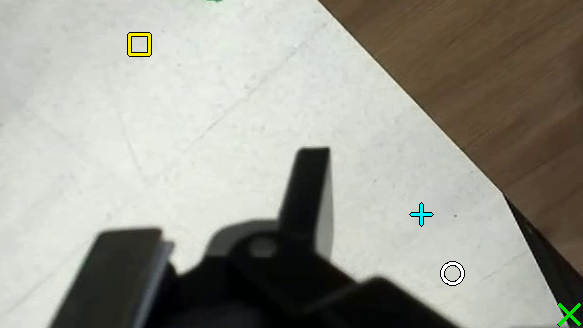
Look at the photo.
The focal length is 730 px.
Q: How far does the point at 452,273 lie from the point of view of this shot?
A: Approximately 154 centimetres
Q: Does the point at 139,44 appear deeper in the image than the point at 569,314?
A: Yes
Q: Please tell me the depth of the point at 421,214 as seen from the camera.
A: Approximately 146 centimetres
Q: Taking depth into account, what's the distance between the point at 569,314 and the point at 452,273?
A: Approximately 96 centimetres
